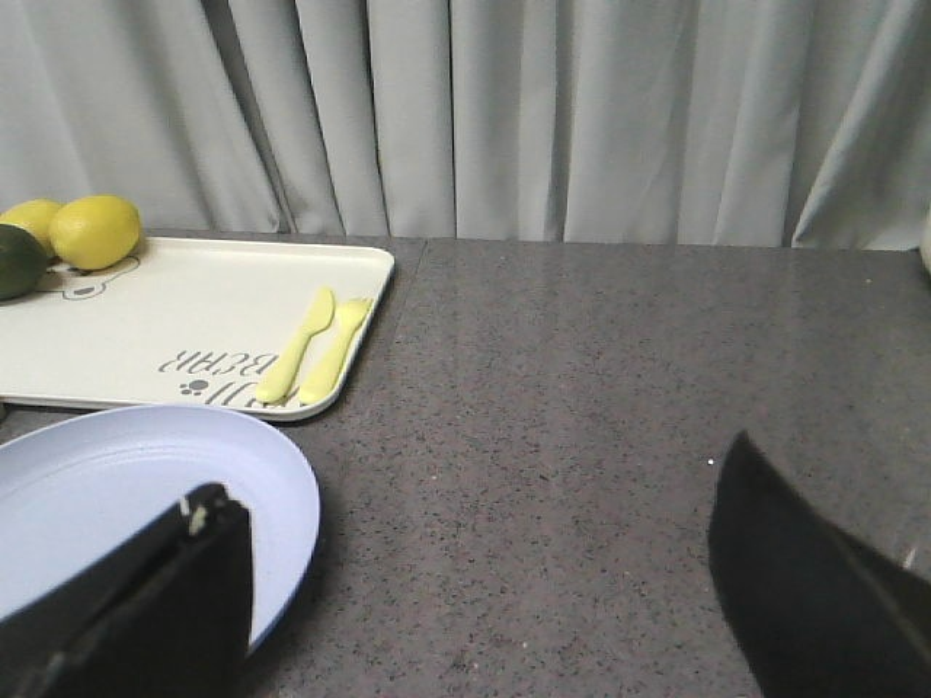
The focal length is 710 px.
### Is the pale yellow spoon-like utensil near column 277, row 381 to the gripper's left or to its right?
1: left 2: right
1: left

### By how much should the gripper move forward to bring its tips level with the pale yellow spoon-like utensil near column 277, row 381?
1: 37.2 cm 2: 81.1 cm
1: 37.2 cm

